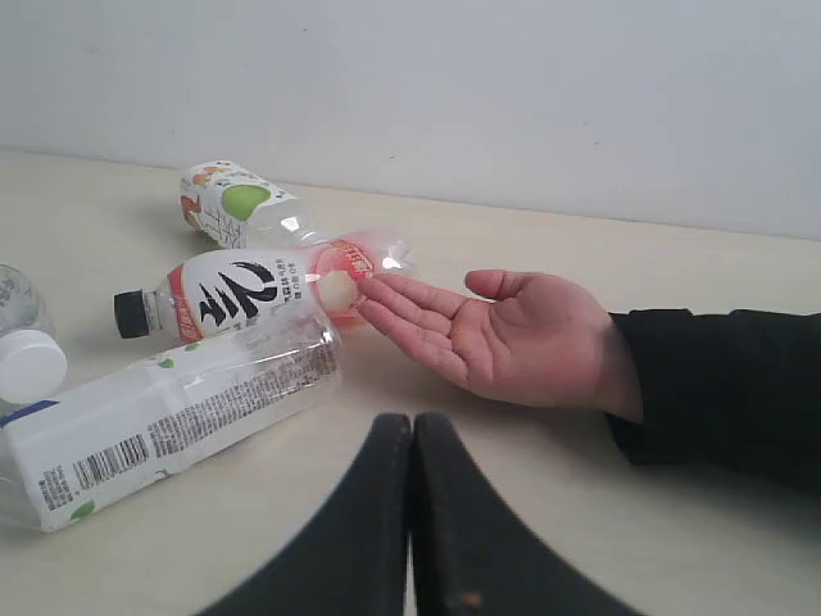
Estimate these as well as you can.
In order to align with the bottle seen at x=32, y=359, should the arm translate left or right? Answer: Left
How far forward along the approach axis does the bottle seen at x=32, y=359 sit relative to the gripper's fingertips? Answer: 184 mm
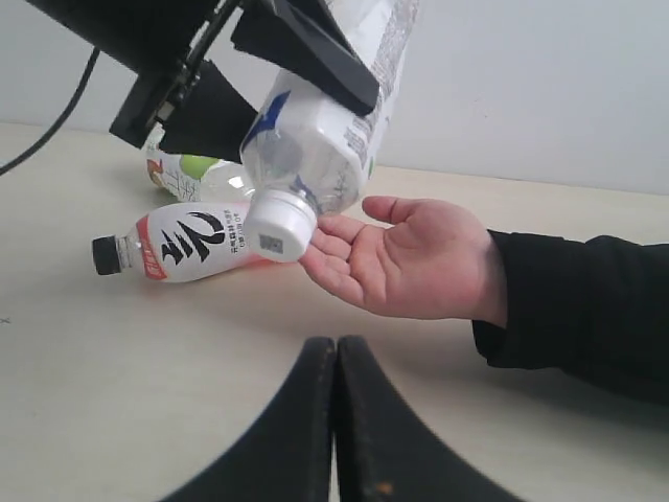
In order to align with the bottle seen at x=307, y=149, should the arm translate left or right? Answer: Left
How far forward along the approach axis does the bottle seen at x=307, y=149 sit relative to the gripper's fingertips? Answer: 116 mm
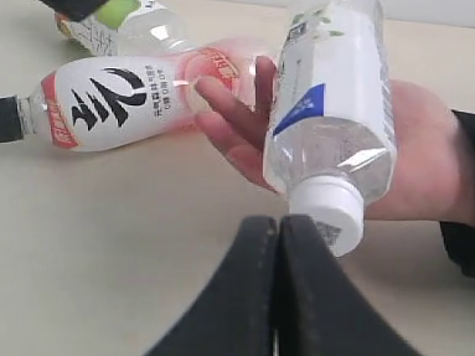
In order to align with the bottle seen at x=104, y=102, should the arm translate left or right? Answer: Left
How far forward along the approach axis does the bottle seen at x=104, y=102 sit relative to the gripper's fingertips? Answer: 287 mm
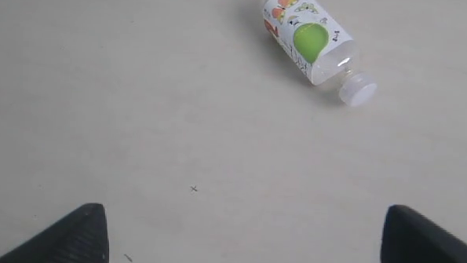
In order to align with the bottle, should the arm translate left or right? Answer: Right
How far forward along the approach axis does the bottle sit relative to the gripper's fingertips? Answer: 351 mm
